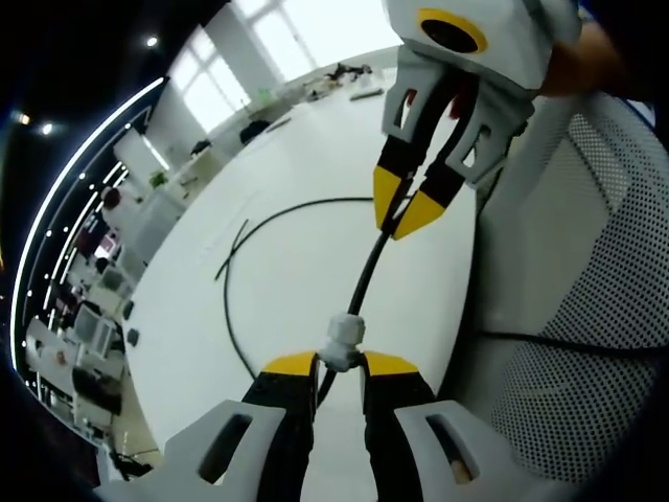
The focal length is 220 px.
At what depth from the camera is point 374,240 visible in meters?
0.323

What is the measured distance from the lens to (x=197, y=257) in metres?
0.541

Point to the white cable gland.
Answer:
[343, 339]

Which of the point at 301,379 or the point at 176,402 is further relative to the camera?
the point at 176,402

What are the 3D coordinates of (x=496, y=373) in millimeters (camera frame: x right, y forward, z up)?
(143, 140, -110)

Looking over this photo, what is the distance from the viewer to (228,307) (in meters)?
0.365

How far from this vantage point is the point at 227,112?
2.602 m

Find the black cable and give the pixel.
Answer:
[367, 278]

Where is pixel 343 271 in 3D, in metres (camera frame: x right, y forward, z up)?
(0.007, 0.312, -0.026)

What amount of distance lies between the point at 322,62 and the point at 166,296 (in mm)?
2508

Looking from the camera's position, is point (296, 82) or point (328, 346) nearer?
point (328, 346)

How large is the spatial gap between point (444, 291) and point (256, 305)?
28.2cm

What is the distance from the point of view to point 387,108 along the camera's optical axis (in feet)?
0.373

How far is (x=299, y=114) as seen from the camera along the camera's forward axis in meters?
1.118

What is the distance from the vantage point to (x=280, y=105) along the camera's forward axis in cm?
212.0

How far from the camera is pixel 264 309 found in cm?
32.7

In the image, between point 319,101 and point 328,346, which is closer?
point 328,346

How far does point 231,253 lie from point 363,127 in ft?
1.731

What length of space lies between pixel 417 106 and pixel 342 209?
0.969 feet
